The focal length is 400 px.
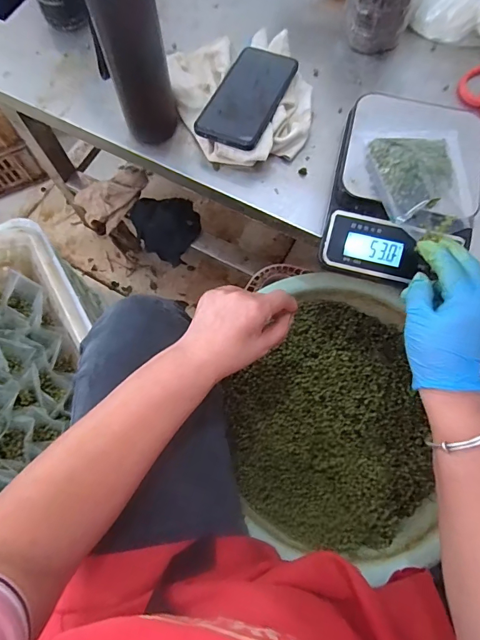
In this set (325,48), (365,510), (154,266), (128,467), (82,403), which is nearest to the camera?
(128,467)

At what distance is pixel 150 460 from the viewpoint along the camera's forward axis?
1.133 ft

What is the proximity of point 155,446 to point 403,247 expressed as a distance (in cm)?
32.3

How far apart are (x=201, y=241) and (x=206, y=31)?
309 mm

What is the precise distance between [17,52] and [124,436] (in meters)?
0.566

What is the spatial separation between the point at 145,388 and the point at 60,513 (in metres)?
0.110

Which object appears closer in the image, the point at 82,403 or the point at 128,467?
the point at 128,467

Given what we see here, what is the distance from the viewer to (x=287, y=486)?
56.3cm

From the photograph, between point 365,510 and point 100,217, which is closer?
point 365,510

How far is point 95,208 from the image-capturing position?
765 millimetres

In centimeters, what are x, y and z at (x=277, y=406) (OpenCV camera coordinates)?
(5.2, 12.1, 56.6)

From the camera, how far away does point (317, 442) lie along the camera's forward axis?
0.546 metres

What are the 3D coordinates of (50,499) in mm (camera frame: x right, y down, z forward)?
(-139, 131, 296)

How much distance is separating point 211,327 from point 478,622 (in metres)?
0.298

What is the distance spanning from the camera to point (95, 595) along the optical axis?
35.2 cm

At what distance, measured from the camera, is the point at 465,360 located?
339mm

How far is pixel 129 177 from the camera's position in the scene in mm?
733

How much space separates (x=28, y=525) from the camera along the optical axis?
285 mm

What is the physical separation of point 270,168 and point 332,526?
0.460 metres

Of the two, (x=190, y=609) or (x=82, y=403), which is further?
(x=82, y=403)

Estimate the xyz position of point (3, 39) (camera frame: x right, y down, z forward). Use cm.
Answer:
(-33.1, -39.3, 56.7)

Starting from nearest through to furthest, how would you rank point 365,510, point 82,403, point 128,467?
1. point 128,467
2. point 82,403
3. point 365,510

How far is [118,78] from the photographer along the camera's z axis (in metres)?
0.441
